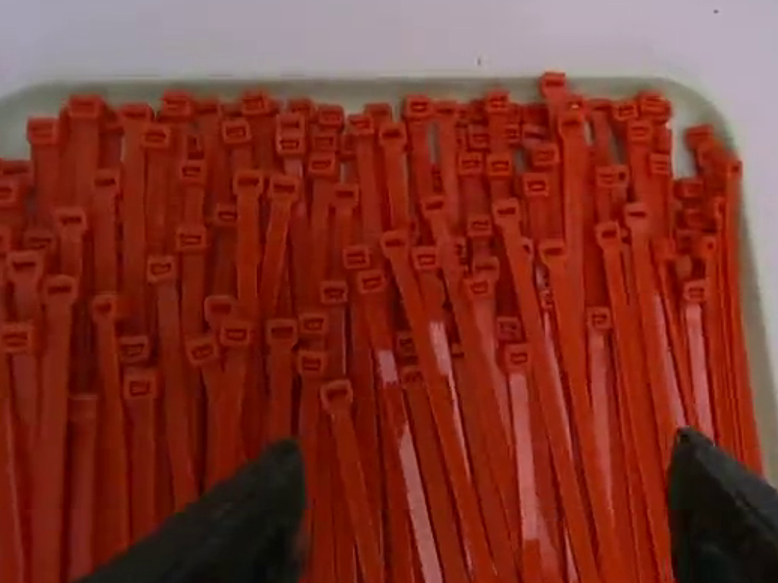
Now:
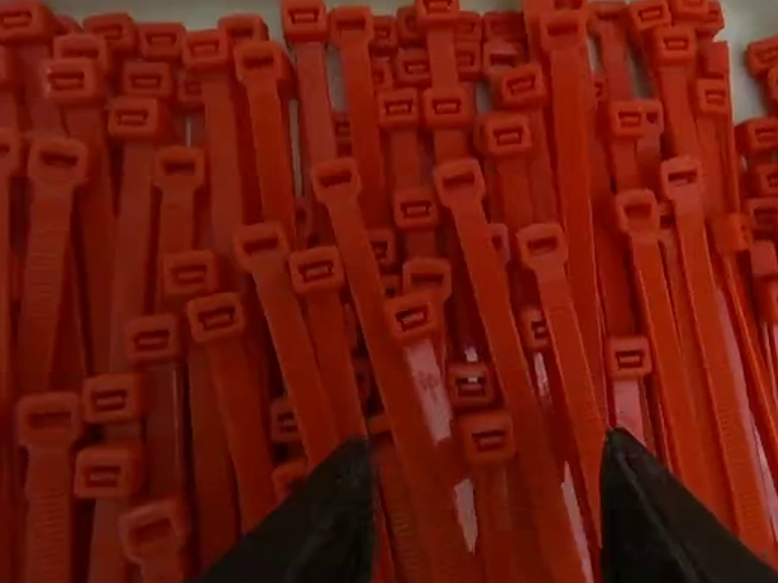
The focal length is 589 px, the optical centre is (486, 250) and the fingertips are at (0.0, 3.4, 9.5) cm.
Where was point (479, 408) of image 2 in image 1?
[513, 341]
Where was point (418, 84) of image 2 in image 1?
[482, 150]
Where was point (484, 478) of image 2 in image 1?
[514, 378]
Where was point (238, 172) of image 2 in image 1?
[377, 199]
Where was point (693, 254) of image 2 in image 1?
[640, 261]
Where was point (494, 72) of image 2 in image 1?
[528, 145]
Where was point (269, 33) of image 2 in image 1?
[393, 114]
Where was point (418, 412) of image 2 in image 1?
[480, 342]
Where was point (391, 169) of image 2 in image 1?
[463, 201]
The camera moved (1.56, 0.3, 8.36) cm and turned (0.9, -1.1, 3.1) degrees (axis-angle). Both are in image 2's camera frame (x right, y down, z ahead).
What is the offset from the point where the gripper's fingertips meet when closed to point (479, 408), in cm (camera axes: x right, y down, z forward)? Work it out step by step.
Match in image 1: (513, 341)
Lens distortion: small
Corrected for the turn = (513, 341) rotated by (-0.9, 1.1, -3.1) degrees = (530, 349)
Shift in y = 349 - 408 = -59 px
Pixels from centre = 349 - 250 = 99 px
Depth = (focal length · move down - pixels from centre · move ahead) / shift = (589 · 0.3 - 99 · 8.36) / (-59) = (176.7 - 827.64) / (-59) = -650.94 / (-59) = 11.0 cm
Right of the camera = (x - centre x) · depth / focal length = (479 - 486) · 11.0 / 589 = -0.1 cm
Down from the camera = (y - centre y) · depth / focal length = (408 - 250) · 11.0 / 589 = 3.0 cm
Offset = (right, down, depth) - fingertips = (-0.1, 3.0, 11.0) - (0.0, 3.4, 9.5) = (-0.1, -0.4, 1.5) cm
Between the fingers? no
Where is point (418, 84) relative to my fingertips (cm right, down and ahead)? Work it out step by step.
Match in image 1: (482, 150)
Lens distortion: small
Corrected for the turn = (482, 150) rotated by (-0.9, 1.1, -3.1) degrees = (488, 160)
Shift in y = 160 - 84 = 76 px
Pixels from centre = 160 - 250 = -90 px
Depth = (focal length · move down - pixels from centre · move ahead) / shift = (589 · 0.3 - (-90) · 8.36) / 76 = (176.7 - (-752.4)) / 76 = 929.1 / 76 = 12.2 cm
Right of the camera = (x - centre x) · depth / focal length = (418 - 486) · 12.2 / 589 = -1.4 cm
Down from the camera = (y - centre y) · depth / focal length = (84 - 250) · 12.2 / 589 = -3.4 cm
Offset = (right, down, depth) - fingertips = (-1.4, -3.4, 12.2) - (0.0, 3.4, 9.5) = (-1.4, -6.8, 2.7) cm
Between the fingers? no
